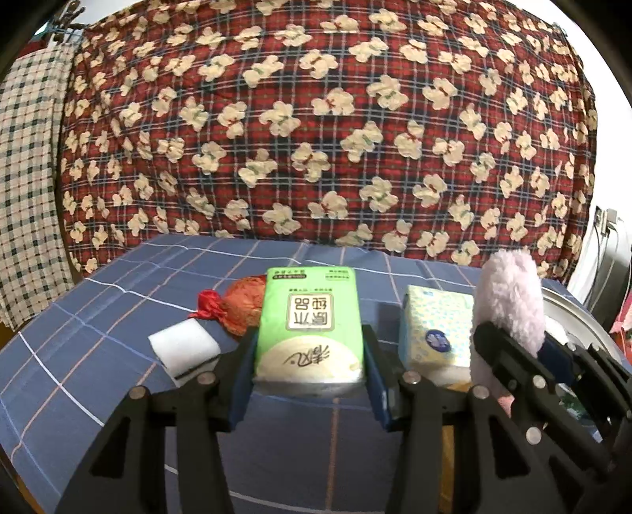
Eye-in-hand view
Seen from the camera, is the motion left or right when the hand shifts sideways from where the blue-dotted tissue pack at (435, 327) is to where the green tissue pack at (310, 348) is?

left

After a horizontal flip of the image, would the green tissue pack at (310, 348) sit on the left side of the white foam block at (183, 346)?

yes

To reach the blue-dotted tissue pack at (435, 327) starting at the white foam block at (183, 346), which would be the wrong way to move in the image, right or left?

left

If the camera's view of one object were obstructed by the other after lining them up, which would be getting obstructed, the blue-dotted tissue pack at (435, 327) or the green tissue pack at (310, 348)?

the blue-dotted tissue pack

